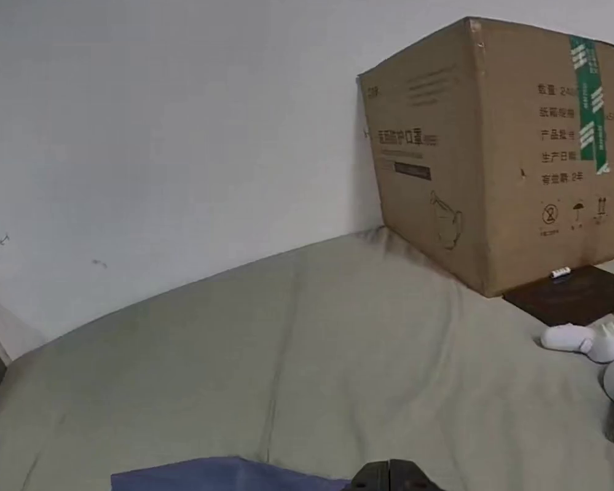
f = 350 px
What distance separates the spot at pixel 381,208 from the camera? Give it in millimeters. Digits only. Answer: 1132
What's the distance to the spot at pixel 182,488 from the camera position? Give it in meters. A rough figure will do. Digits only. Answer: 0.33
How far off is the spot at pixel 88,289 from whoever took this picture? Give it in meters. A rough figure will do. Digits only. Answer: 1.04
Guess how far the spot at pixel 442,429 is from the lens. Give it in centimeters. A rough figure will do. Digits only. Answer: 33
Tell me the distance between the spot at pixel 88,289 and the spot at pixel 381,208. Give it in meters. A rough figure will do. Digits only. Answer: 1.01
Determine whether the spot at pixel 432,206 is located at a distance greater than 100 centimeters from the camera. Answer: no
